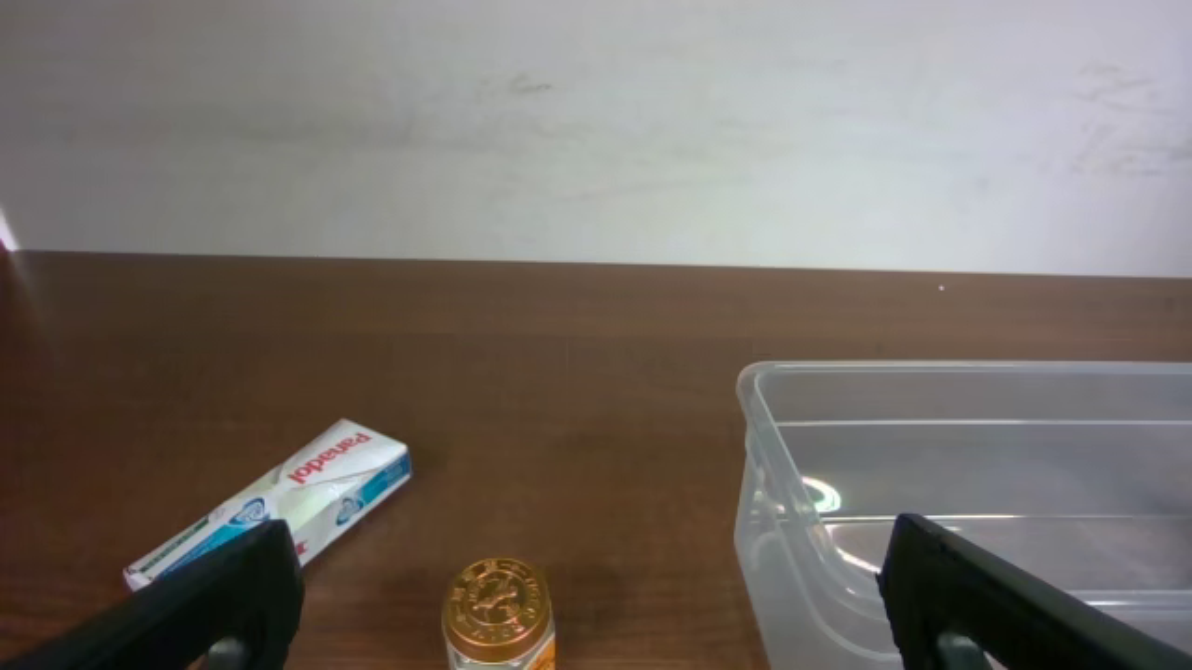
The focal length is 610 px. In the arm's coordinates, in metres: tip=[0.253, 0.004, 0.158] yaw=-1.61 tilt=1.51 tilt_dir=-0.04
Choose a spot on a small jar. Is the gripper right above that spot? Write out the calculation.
Small jar: pixel (498, 622)
Where the gripper would land: below the image
Gap right in the image: about -0.031 m
Gap up in the image: about 0.072 m
Image right, in the arm's axes = (cos(yaw), sin(yaw)) = (cos(-1.61), sin(-1.61)) = (-0.039, -0.999)
Image up, in the arm's axes = (-sin(yaw), cos(yaw)) = (0.999, -0.039)
Move = gap right * image right + gap up * image up = -0.031 * (-0.039, -0.999) + 0.072 * (0.999, -0.039) = (0.073, 0.028) m
Target = tip + move = (0.253, 0.004) + (0.073, 0.028) = (0.326, 0.032) m
Distance to move = sqrt(0.073^2 + 0.028^2) = 0.078 m
Lined up (within 0.02 m)? 0.078 >= 0.02, so no
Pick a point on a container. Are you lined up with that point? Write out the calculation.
Container: pixel (1032, 453)
Where the gripper would land: below the image
Gap right in the image: about 0.233 m
Gap up in the image: about 0.179 m
Image right, in the arm's axes = (cos(yaw), sin(yaw)) = (cos(-1.61), sin(-1.61)) = (-0.039, -0.999)
Image up, in the arm's axes = (-sin(yaw), cos(yaw)) = (0.999, -0.039)
Move = gap right * image right + gap up * image up = 0.233 * (-0.039, -0.999) + 0.179 * (0.999, -0.039) = (0.170, -0.240) m
Target = tip + move = (0.253, 0.004) + (0.170, -0.240) = (0.423, -0.236) m
Distance to move = sqrt(0.170^2 + (-0.240)^2) = 0.294 m
Lined up (within 0.02 m)? 0.294 >= 0.02, so no
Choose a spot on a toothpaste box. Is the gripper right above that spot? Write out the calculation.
Toothpaste box: pixel (345, 471)
Where the gripper would land: below the image
Gap right in the image: about -0.126 m
Gap up in the image: about 0.171 m
Image right, in the arm's axes = (cos(yaw), sin(yaw)) = (cos(-1.61), sin(-1.61)) = (-0.039, -0.999)
Image up, in the arm's axes = (-sin(yaw), cos(yaw)) = (0.999, -0.039)
Move = gap right * image right + gap up * image up = -0.126 * (-0.039, -0.999) + 0.171 * (0.999, -0.039) = (0.176, 0.119) m
Target = tip + move = (0.253, 0.004) + (0.176, 0.119) = (0.429, 0.123) m
Distance to move = sqrt(0.176^2 + 0.119^2) = 0.212 m
Lined up (within 0.02 m)? 0.212 >= 0.02, so no
